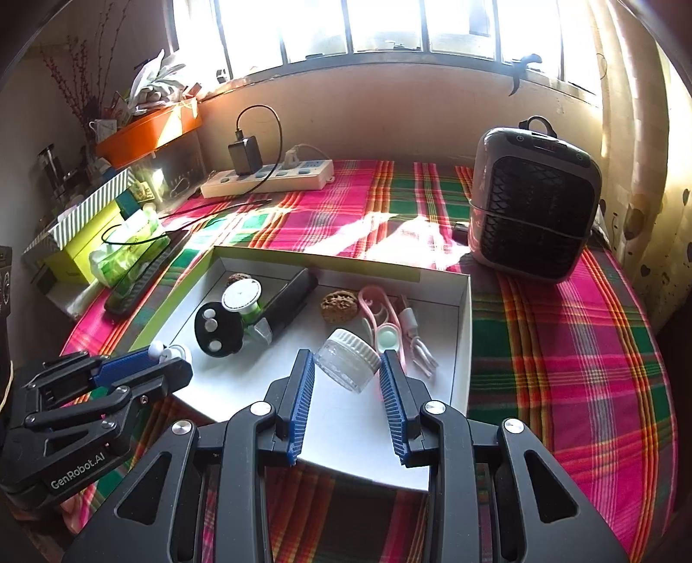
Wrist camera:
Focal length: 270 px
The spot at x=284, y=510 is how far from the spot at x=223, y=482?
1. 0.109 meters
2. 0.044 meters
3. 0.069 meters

1.

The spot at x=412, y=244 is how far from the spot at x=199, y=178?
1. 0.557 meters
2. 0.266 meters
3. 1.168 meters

1.

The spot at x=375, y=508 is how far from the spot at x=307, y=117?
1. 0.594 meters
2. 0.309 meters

1.

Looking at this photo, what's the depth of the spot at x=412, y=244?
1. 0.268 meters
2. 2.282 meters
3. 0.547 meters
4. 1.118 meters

1.

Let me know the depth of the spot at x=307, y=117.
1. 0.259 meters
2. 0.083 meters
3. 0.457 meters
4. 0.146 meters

3.

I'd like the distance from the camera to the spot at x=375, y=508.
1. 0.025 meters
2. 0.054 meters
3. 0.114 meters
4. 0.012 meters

3.

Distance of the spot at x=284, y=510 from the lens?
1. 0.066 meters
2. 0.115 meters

2.

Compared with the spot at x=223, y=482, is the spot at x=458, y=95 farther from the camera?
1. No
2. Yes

2.

